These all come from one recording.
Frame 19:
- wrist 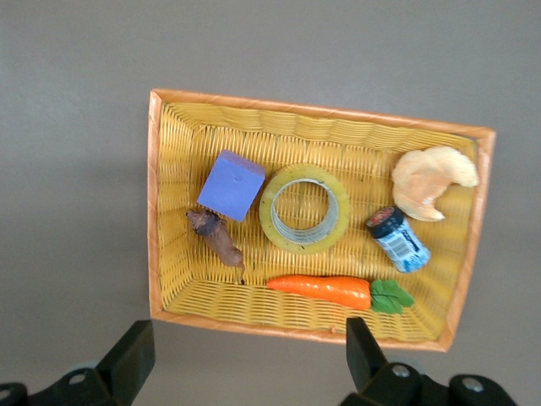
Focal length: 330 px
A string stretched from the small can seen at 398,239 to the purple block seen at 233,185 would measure 22 cm.
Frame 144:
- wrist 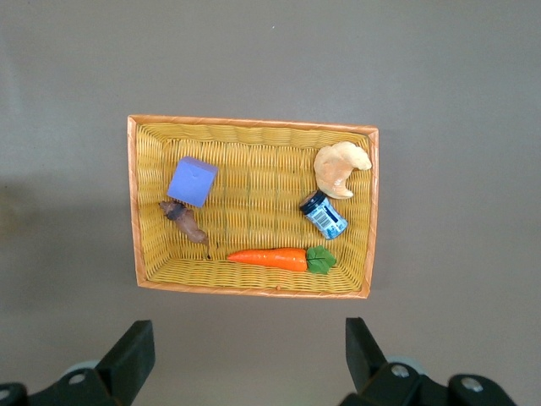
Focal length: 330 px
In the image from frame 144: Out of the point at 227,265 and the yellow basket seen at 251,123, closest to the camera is the yellow basket seen at 251,123.
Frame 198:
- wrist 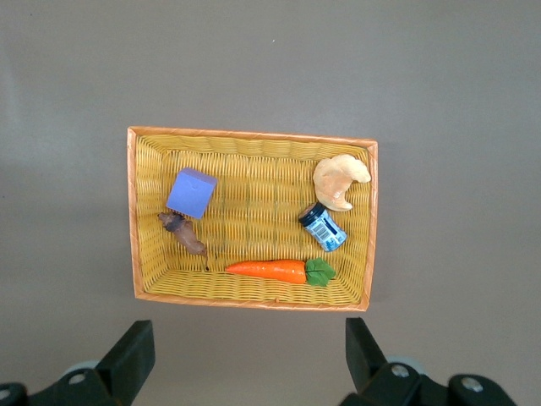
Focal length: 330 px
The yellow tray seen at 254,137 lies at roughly 51 cm from the camera.
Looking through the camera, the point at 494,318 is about 61 cm away.
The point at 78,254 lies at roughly 59 cm from the camera.
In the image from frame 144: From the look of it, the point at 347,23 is 54 cm from the camera.
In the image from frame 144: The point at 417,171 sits 58 cm from the camera.
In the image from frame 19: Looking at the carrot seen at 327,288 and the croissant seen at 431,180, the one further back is the carrot.
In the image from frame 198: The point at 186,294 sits 55 cm from the camera.
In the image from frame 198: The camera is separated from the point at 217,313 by 61 cm.
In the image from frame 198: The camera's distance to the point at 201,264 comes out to 59 cm.
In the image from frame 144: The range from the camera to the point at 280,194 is 58 cm.
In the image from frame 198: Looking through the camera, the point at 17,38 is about 55 cm away.
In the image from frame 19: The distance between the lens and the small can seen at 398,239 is 41 cm.
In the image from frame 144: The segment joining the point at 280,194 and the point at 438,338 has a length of 41 cm.
